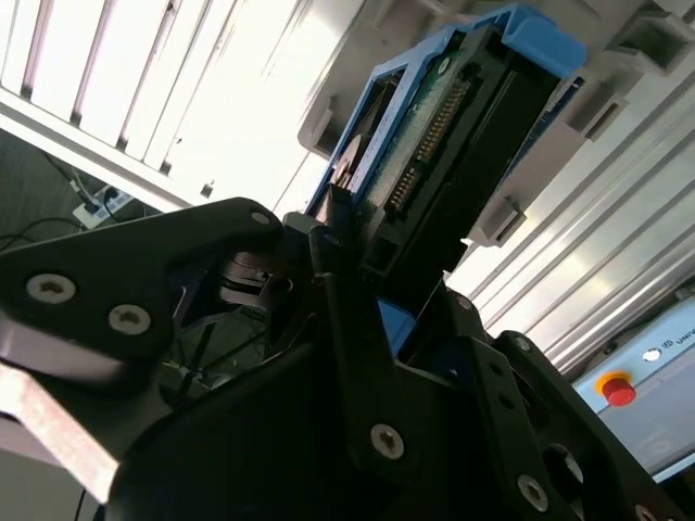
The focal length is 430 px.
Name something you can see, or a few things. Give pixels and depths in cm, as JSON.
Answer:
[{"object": "disk", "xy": [434, 141], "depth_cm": 11.3}]

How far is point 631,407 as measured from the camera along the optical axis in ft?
1.586

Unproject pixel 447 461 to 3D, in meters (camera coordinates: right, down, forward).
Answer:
(0.018, 0.035, 0.074)

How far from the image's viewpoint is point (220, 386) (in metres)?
0.069

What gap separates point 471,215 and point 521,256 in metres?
0.340

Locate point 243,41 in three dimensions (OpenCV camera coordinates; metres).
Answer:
(-0.078, -0.166, 0.327)

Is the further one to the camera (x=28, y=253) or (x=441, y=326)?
(x=441, y=326)

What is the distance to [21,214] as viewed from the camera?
134.6 centimetres

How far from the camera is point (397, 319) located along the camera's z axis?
12.0 cm

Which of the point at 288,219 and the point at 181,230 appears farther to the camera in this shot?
the point at 288,219

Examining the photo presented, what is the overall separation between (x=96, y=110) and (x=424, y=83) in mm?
324

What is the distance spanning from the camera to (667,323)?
1.368 ft

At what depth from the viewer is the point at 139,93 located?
350mm

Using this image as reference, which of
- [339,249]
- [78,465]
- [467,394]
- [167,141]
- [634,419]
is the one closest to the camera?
[78,465]

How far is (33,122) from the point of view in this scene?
0.361 metres

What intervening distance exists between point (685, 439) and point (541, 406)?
572 mm

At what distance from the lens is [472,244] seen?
1.361 feet

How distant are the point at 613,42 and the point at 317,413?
356 mm
